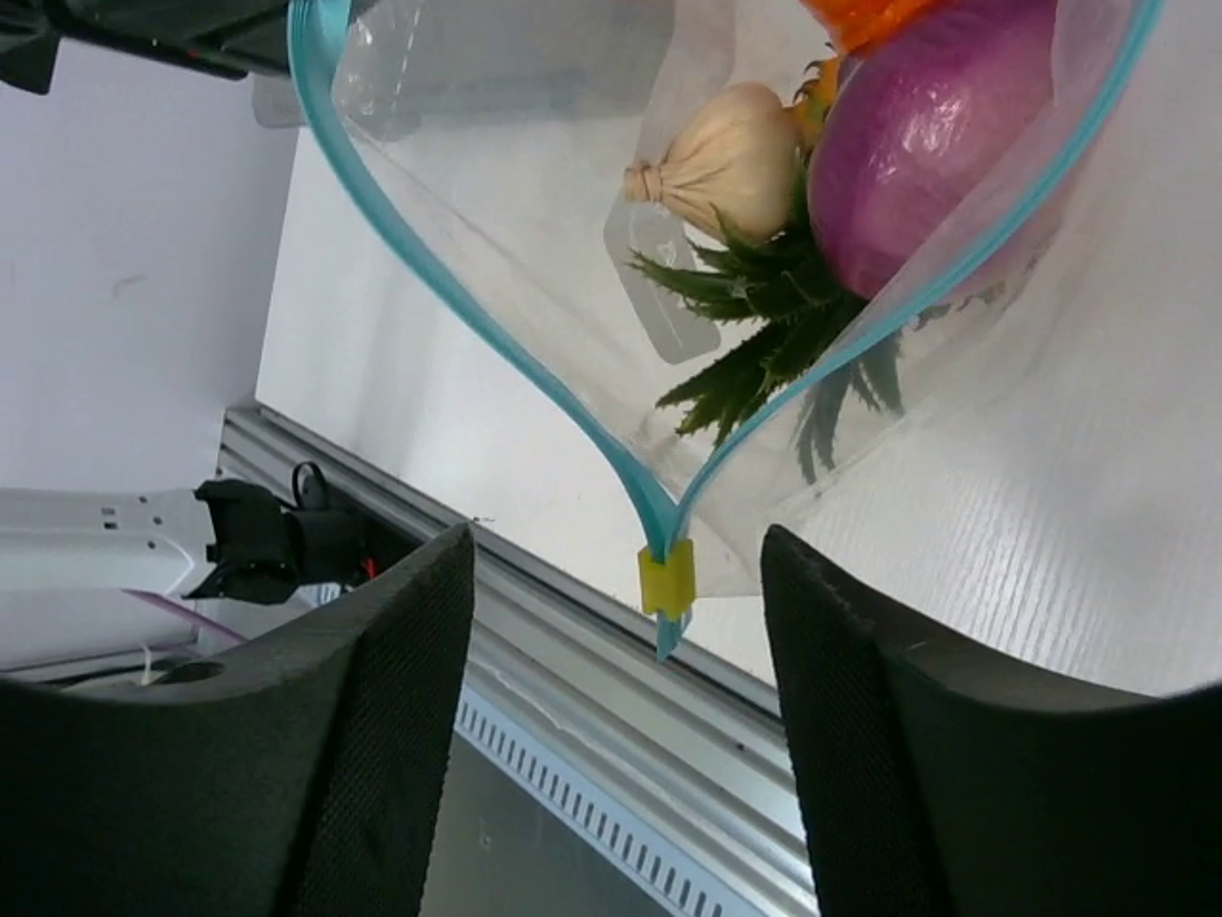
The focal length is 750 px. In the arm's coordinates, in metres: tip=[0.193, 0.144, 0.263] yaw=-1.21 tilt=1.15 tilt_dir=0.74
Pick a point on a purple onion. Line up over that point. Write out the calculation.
Purple onion: pixel (936, 125)
Where the gripper would land: (966, 548)
Offset right in the picture ~ 0.045 m (measured in the arm's xy plane; from this camera angle, the point appears left of the landing spot)
Offset up in the picture ~ 0.108 m
Picture right, in the arm's axes = (cos(yaw), sin(yaw)) = (cos(-1.21), sin(-1.21)) = (0.353, -0.936)
Picture up, in the arm's axes = (-sin(yaw), cos(yaw)) = (0.936, 0.353)
Move = offset right * picture right + offset up * picture up = 0.045 * (0.353, -0.936) + 0.108 * (0.936, 0.353) = (0.117, -0.004) m
New position = tip + move = (0.193, 0.144) + (0.117, -0.004) = (0.310, 0.140) m
Length of the move = sqrt(0.117**2 + (-0.004)**2) = 0.117 m
Already lined up (within 0.02 m)? 0.117 >= 0.02, so no
